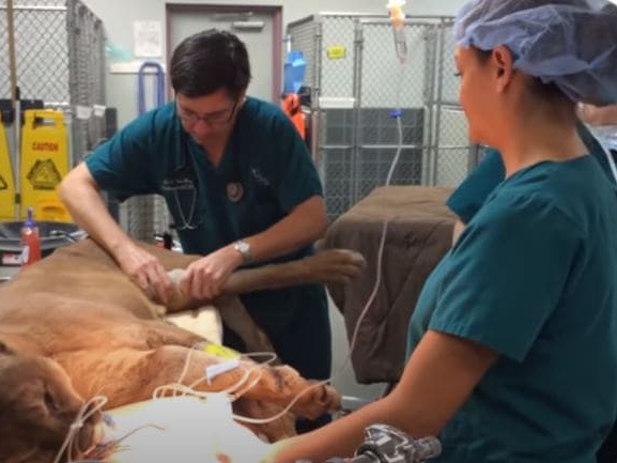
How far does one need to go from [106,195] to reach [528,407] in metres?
1.54

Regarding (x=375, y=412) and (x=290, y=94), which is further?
(x=290, y=94)

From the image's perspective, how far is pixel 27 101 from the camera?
3820 mm

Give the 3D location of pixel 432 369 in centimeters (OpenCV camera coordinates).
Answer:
(14, 16, 86)

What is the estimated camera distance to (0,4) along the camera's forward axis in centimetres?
453

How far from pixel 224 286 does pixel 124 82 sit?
4283 millimetres

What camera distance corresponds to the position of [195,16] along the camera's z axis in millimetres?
5861

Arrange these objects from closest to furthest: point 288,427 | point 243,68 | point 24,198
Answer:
1. point 288,427
2. point 243,68
3. point 24,198

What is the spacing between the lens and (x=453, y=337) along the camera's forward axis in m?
0.85

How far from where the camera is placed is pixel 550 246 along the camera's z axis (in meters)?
0.85

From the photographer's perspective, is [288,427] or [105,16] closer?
[288,427]

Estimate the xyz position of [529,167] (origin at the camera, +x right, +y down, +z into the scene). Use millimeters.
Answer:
(261, -76, 903)

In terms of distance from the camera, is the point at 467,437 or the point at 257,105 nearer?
the point at 467,437

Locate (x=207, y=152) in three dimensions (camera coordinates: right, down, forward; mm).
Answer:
(-233, -183, 1726)

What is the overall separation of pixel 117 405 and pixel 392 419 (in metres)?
0.40

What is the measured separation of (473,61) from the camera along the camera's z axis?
964 millimetres

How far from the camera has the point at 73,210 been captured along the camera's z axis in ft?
5.83

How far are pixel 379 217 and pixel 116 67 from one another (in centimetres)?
308

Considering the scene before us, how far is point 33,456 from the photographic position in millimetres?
946

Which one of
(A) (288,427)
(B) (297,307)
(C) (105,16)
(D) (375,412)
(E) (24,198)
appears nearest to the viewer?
(D) (375,412)

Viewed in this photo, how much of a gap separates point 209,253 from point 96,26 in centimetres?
385

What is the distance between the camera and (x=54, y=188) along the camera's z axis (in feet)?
12.2

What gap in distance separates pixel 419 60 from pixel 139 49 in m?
2.12
